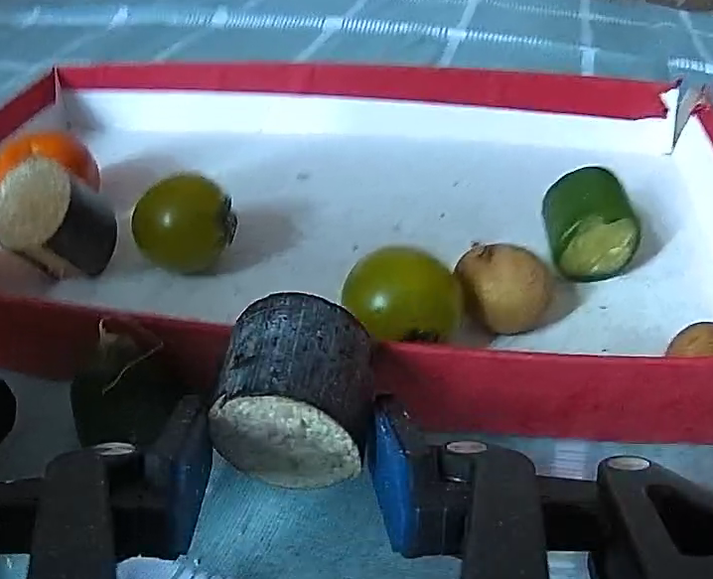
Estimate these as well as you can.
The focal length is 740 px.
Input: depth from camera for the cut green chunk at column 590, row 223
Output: 23.5 centimeters
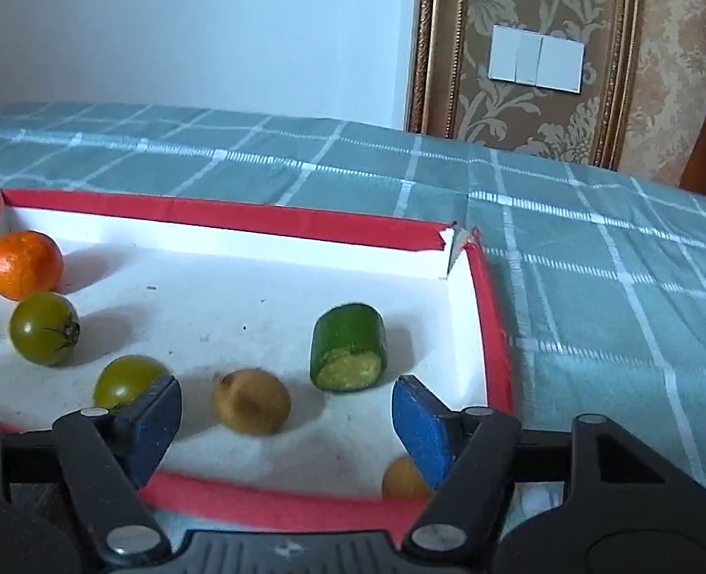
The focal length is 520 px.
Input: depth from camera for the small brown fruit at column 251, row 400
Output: 19.1 centimeters
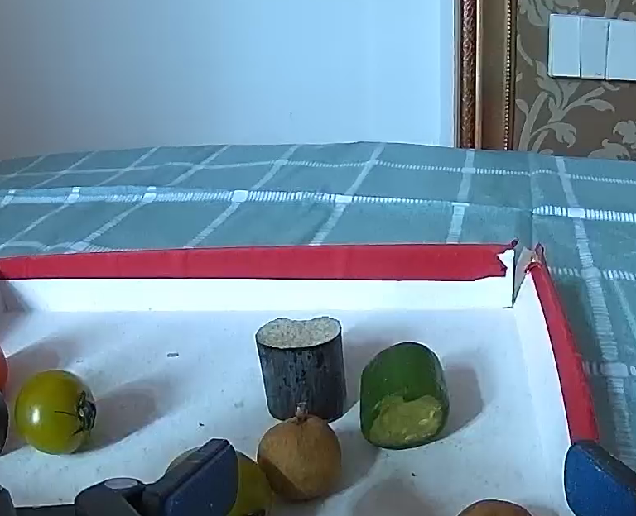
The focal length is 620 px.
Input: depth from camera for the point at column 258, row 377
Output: 27.6 centimeters
